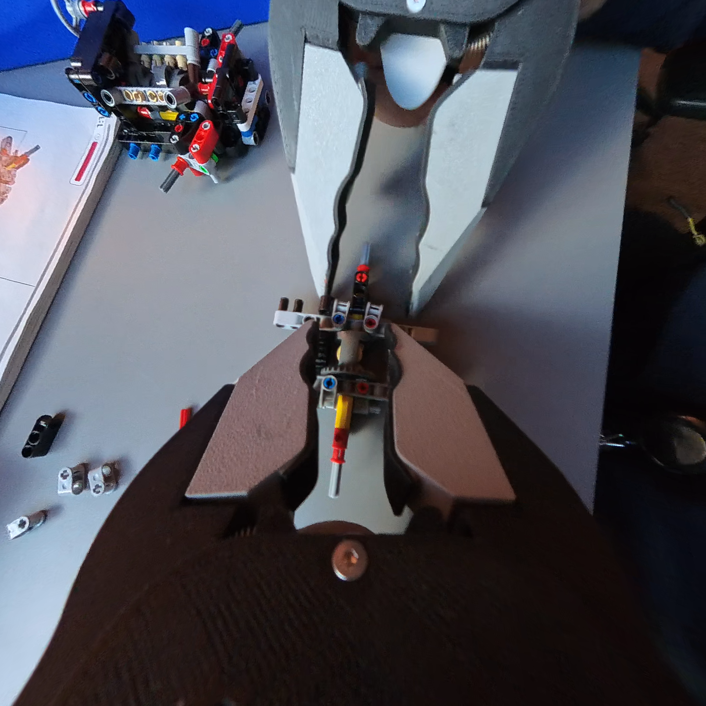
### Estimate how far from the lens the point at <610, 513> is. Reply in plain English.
It's roughly 17.9 cm from the lens.

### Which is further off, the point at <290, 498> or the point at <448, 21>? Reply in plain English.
Farther: the point at <448, 21>

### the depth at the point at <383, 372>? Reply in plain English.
The depth is 16.4 cm.

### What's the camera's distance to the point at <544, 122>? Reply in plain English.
Roughly 19.0 cm.

